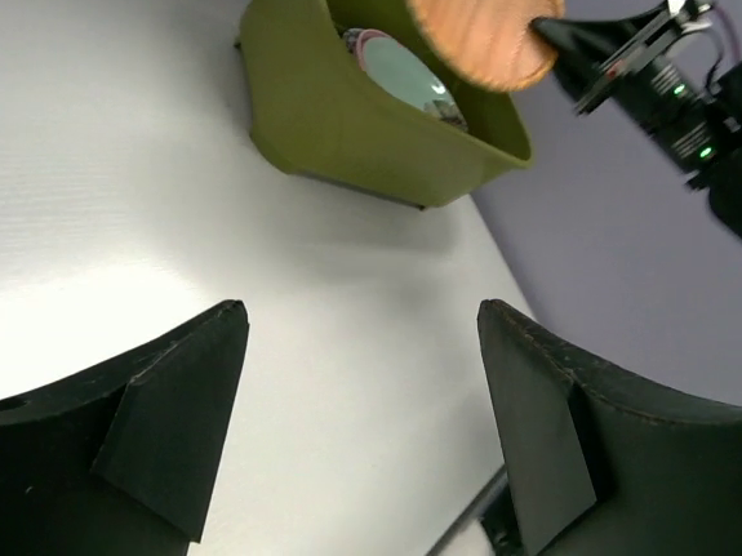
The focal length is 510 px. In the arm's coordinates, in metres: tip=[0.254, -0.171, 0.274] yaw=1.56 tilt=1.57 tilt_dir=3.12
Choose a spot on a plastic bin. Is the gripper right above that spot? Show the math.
Plastic bin: pixel (327, 124)
Where the gripper would land: (78, 485)
Error right in the picture ~ 0.091 m
Error up in the picture ~ 0.337 m
Picture right, in the arm's axes = (cos(yaw), sin(yaw)) = (cos(1.56), sin(1.56)) = (0.011, 1.000)
Picture up, in the arm's axes = (-sin(yaw), cos(yaw)) = (-1.000, 0.011)
Move = error right * picture right + error up * picture up = 0.091 * (0.011, 1.000) + 0.337 * (-1.000, 0.011) = (-0.336, 0.095) m
Goal = tip + move = (0.254, -0.171) + (-0.336, 0.095) = (-0.082, -0.076) m
Length of the move = sqrt((-0.336)**2 + 0.095**2) = 0.349 m
Lined up (within 0.02 m)? 0.349 >= 0.02, so no
